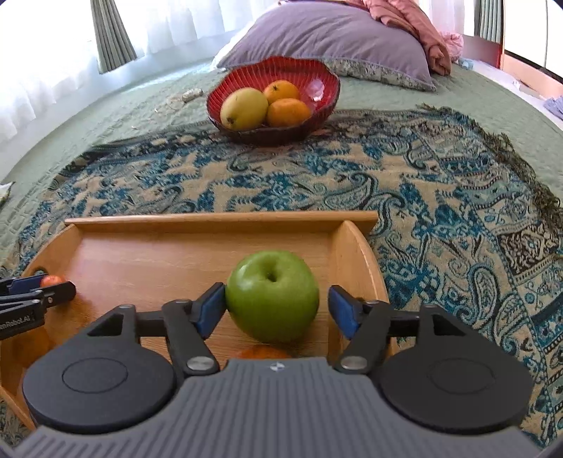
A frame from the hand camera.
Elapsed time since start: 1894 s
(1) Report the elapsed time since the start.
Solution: The elapsed time since the start is 1894 seconds.
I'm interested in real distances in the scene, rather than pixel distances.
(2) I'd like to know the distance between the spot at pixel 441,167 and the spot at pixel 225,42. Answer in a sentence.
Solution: As the crow flies, the spot at pixel 441,167 to the spot at pixel 225,42 is 1.423 m.
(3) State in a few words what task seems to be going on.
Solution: Moving fruit between containers
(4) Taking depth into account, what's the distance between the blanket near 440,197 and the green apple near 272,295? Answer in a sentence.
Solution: The blanket near 440,197 and the green apple near 272,295 are 0.221 m apart.
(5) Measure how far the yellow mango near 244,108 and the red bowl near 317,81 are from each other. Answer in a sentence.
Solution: From the yellow mango near 244,108 to the red bowl near 317,81 it is 0.138 m.
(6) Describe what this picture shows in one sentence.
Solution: A gripper holds a round green fruit over a wooden tray on a bed with a patterned cloth, with a red bowl of fruit and a pillow further back.
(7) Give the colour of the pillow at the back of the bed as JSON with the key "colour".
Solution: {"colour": "purple"}
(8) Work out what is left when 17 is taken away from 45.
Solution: Taking 17 away from 45 leaves 28.
